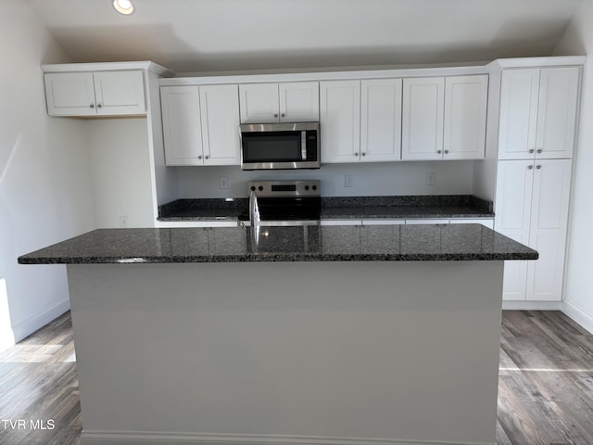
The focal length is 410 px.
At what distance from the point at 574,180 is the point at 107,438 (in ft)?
12.4

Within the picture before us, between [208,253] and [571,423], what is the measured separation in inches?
81.0

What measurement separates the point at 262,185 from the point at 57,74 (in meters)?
1.99

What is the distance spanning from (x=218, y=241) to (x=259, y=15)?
2269mm

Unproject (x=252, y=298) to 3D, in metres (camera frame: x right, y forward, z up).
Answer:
(-0.20, 1.85, -0.34)

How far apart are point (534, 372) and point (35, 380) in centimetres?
319

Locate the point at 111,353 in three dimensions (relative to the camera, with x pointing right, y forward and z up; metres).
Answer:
(-0.86, 1.93, -0.61)

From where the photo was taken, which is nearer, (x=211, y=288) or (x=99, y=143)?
(x=211, y=288)

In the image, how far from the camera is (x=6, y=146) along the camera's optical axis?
310cm

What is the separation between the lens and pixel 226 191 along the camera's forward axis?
421cm

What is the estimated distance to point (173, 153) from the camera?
3.81 m

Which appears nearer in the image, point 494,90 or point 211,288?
point 211,288

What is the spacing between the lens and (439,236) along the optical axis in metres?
1.85

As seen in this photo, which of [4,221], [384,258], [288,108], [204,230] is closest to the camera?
[384,258]

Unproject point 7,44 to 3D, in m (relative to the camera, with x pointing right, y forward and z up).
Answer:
(-2.16, 3.09, 1.33)

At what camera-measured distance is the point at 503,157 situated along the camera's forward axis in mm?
3455

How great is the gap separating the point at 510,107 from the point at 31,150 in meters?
3.91

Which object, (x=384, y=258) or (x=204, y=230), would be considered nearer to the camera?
(x=384, y=258)

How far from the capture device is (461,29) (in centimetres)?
345

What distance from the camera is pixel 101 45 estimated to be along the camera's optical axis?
368 centimetres

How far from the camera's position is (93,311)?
6.27 feet

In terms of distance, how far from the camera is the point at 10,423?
88.4 inches

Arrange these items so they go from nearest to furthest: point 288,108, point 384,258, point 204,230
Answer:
point 384,258, point 204,230, point 288,108
